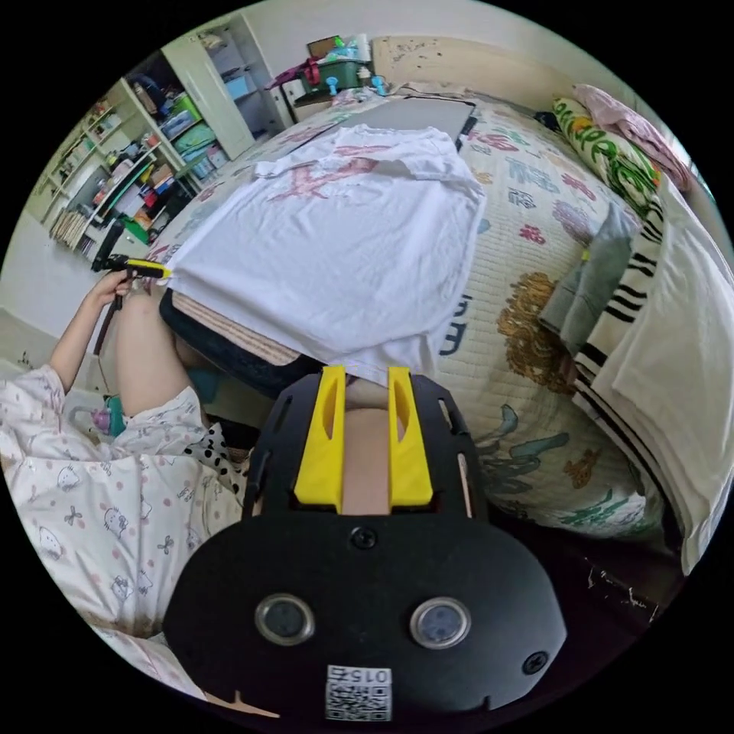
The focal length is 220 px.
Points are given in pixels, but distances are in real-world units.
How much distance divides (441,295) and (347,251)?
19.4 centimetres

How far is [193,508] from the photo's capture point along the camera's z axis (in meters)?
0.28

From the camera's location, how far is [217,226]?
49.4 centimetres

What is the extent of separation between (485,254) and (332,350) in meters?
0.35

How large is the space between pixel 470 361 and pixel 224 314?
501mm

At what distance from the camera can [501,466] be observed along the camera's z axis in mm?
310

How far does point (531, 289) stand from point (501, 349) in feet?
0.49

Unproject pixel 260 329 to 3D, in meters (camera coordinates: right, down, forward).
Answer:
(-0.204, -0.086, 0.384)

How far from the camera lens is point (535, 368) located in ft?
0.95

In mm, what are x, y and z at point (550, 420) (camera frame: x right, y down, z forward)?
(301, 75, 273)

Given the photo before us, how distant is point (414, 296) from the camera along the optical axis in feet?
1.11

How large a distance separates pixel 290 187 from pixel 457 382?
68.0cm

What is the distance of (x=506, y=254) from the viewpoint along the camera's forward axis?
340mm

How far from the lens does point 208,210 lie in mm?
593

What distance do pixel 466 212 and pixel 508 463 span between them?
51.4 cm

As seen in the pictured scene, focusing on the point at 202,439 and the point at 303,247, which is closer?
the point at 303,247

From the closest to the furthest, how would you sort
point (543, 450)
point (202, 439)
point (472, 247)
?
1. point (543, 450)
2. point (472, 247)
3. point (202, 439)

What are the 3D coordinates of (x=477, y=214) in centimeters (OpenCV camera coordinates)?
(24.8, -35.5, 36.6)

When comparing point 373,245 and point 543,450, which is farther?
point 373,245

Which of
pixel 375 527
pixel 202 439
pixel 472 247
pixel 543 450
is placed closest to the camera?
pixel 375 527

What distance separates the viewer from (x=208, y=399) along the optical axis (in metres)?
1.14

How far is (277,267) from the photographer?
39.2 centimetres

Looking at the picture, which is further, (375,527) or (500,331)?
(500,331)
